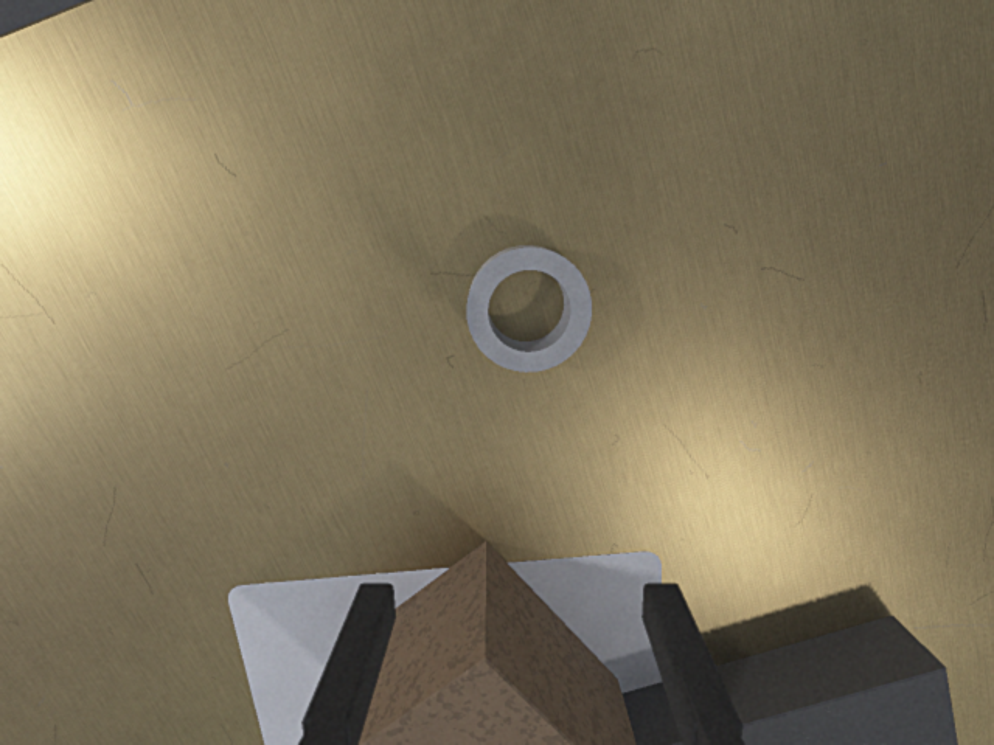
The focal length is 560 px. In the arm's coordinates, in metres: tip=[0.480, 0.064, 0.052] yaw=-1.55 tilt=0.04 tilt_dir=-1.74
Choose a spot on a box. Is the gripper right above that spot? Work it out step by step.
Box: at (490, 669)
Spot straight below the gripper: (505, 437)
Offset right in the image ≈ -0.009 m
Offset up in the image ≈ -0.056 m
Image right, in the arm's axes = (cos(yaw), sin(yaw)) = (cos(-1.55), sin(-1.55)) = (0.021, -1.000)
Image up, in the arm's axes = (-sin(yaw), cos(yaw)) = (1.000, 0.021)
Move = offset right · image right + offset up · image up = -0.009 · (0.021, -1.000) + (-0.056) · (1.000, 0.021) = (-0.056, 0.008) m
New position = tip + move = (0.480, 0.064) + (-0.056, 0.008) = (0.424, 0.072) m
Length of the move = √((-0.056)² + 0.008²) = 0.057 m
Lined up (within 0.02 m)? 0.057 ≥ 0.02, so no
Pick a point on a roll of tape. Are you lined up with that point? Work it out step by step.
Roll of tape: at (552, 342)
Spot straight below the gripper: (505, 437)
Offset right in the image ≈ 0.019 m
Offset up in the image ≈ 0.047 m
Image right, in the arm's axes = (cos(yaw), sin(yaw)) = (cos(-1.55), sin(-1.55)) = (0.021, -1.000)
Image up, in the arm's axes = (-sin(yaw), cos(yaw)) = (1.000, 0.021)
Move = offset right · image right + offset up · image up = 0.019 · (0.021, -1.000) + 0.047 · (1.000, 0.021) = (0.047, -0.018) m
New position = tip + move = (0.480, 0.064) + (0.047, -0.018) = (0.527, 0.046) m
Length of the move = √(0.047² + (-0.018)²) = 0.050 m
Lined up (within 0.02 m)? 0.050 ≥ 0.02, so no
